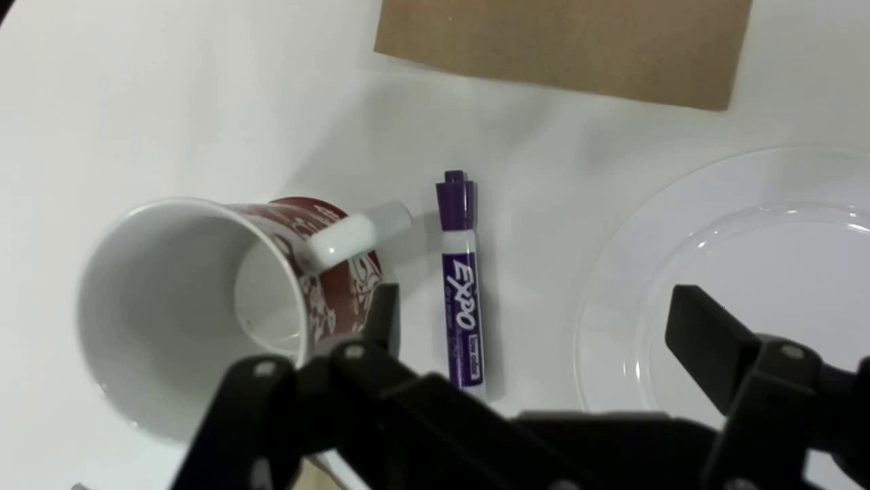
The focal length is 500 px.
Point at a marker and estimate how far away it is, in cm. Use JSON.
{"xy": [461, 292], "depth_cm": 24.0}
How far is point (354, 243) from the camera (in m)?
0.17
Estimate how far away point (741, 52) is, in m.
0.23
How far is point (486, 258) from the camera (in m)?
0.25
